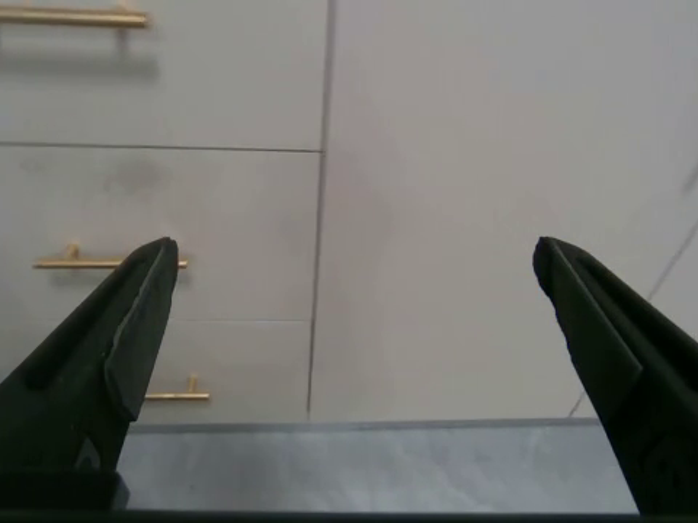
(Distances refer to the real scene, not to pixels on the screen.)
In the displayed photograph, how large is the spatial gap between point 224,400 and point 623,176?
0.584m

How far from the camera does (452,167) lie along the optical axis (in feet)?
1.493

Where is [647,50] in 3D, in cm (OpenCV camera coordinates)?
(23.9, -17.0, 38.9)

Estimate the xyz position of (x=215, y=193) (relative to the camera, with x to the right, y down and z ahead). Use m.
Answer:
(-0.124, -0.063, 0.438)

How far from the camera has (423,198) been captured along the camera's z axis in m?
0.476

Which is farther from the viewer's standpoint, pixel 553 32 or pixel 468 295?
pixel 468 295

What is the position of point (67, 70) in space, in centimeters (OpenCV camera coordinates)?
(-21.2, -14.4, 34.5)

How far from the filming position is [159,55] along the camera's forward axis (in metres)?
0.347

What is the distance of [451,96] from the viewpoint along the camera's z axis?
401 mm

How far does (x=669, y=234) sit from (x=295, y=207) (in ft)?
1.402

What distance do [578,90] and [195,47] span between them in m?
0.315

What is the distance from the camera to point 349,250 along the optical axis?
1.685ft

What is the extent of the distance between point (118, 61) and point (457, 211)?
33.5cm

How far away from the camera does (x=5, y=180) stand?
0.402 m

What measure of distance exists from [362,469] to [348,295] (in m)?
0.330

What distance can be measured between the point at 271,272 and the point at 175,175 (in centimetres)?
15.3

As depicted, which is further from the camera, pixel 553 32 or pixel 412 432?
pixel 412 432

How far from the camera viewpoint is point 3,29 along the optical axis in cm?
32.2

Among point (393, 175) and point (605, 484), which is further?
point (605, 484)

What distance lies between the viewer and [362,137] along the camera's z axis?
0.418 metres

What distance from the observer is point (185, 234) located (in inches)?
18.47
